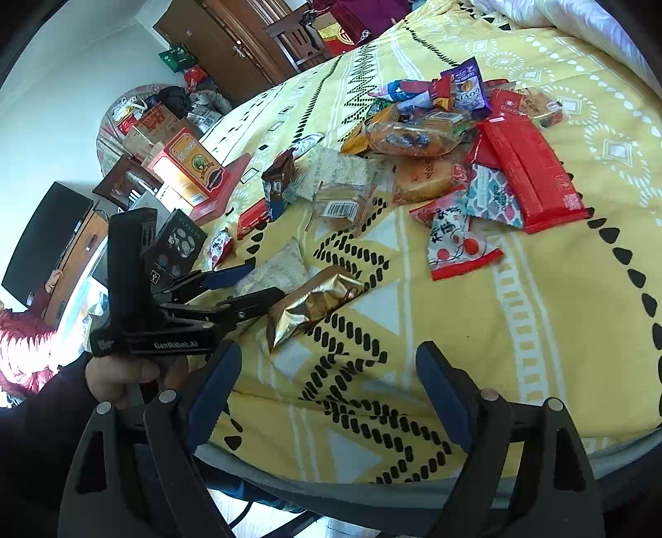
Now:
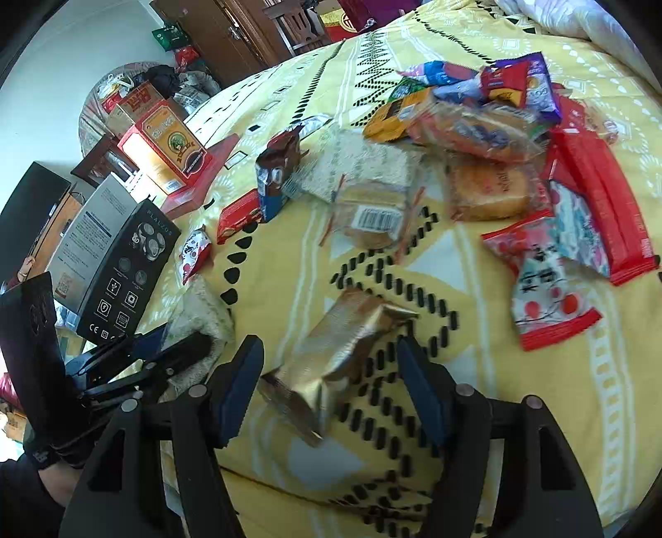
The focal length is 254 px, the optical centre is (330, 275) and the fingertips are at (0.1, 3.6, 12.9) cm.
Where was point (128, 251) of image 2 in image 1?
[165, 249]
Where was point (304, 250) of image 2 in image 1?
[298, 237]
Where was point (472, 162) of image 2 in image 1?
[411, 161]
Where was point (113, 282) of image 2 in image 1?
[154, 273]
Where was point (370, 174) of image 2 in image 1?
[342, 179]
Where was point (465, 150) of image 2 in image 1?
[398, 154]
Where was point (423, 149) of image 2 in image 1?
[381, 156]
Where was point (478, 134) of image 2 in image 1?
[405, 140]
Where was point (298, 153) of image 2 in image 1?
[292, 169]
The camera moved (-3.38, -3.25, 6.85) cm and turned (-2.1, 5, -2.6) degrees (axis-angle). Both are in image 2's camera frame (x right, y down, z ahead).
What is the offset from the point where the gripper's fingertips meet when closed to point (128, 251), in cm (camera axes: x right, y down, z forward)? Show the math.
In image 1: (165, 249)
Lens distortion: too large to triangulate
Estimated depth ≈ 22.2 cm
Right of the camera ≈ -23.3 cm
Down from the camera ≈ -2.8 cm
Offset = (right, down, depth) − fingertips = (-23.3, -2.8, 22.2) − (0.1, 3.6, 12.9) = (-23.4, -6.4, 9.3) cm
If I closed now, would that point be between the fingertips? no
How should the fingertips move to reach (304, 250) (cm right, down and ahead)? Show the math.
In image 1: (298, 237)
Lens distortion: small
Without the rotation = (298, 237) rotated by (2.1, -5, 2.6) degrees = (277, 225)
Disparity in x = 277 − 304 = -27 px
Pixels from centre = 277 − 330 = -53 px
Depth = (focal length × move right − pixels from centre × move ahead) / disparity = (254 × (-3.38) − (-53) × 6.85) / (-27) = (-858.52 − (-363.05)) / (-27) = -495.47 / (-27) = 18.4 cm
Right of the camera = (x − centre x) × depth / focal length = (304 − 330) × 18.4 / 254 = -1.9 cm
Down from the camera = (y − centre y) × depth / focal length = (250 − 275) × 18.4 / 254 = -1.8 cm
Offset = (right, down, depth) − fingertips = (-1.9, -1.8, 18.4) − (0.1, 3.6, 12.9) = (-2.0, -5.4, 5.5) cm
If I closed now, would that point be between the fingertips? no
